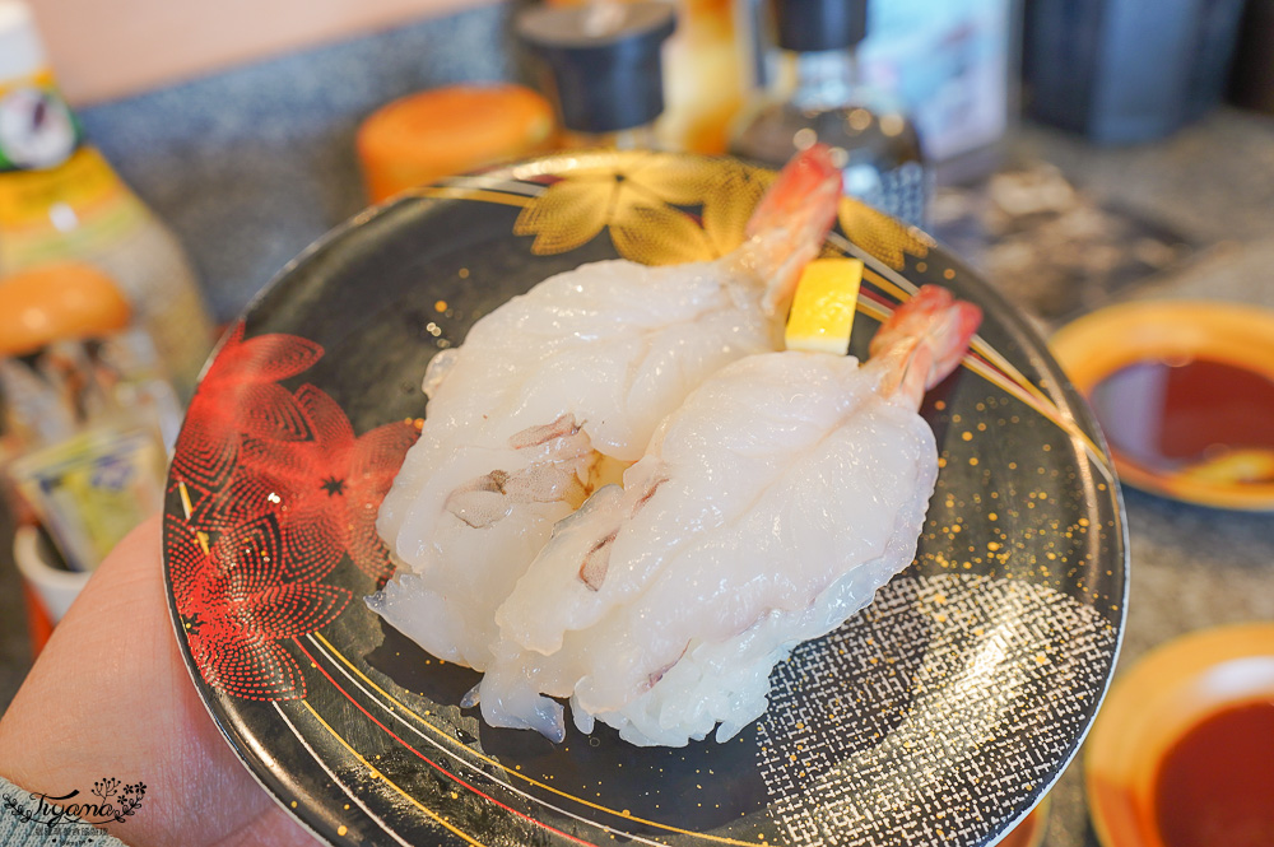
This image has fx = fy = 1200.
How far should the jaws open to grab the shrimp tail at column 793, row 223, in inches? Use a full sentence.
Answer:
A gripper closing on the shrimp tail at column 793, row 223 needs an opening of about 0.5 inches.
the yellow tamago piece at column 824, row 306, width
Measure in inches. Use a full sentence.
Answer:
The width of the yellow tamago piece at column 824, row 306 is 0.4 inches.
Looking at this picture, how long is the shrimp tail at column 793, row 223, in inches? Use a full sentence.
Answer:
The length of the shrimp tail at column 793, row 223 is about 1.1 inches.
Give the 3D distance separating the yellow tamago piece at column 824, row 306 and the shrimp tail at column 793, row 223. Measure in inches. Use a full sentence.
Answer:
The distance of the yellow tamago piece at column 824, row 306 from the shrimp tail at column 793, row 223 is about 0.8 inches.
